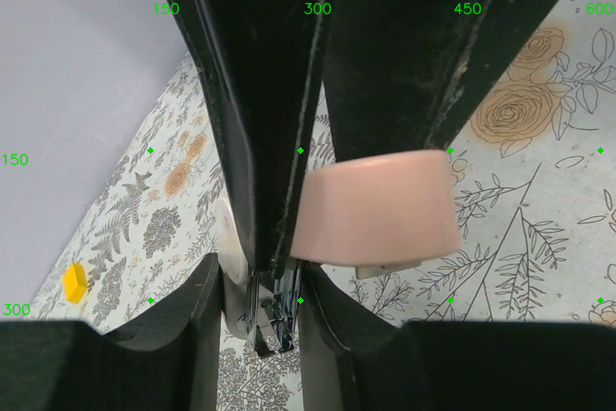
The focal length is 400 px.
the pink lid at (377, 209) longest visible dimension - 1.0 in
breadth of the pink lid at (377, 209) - 0.6 in
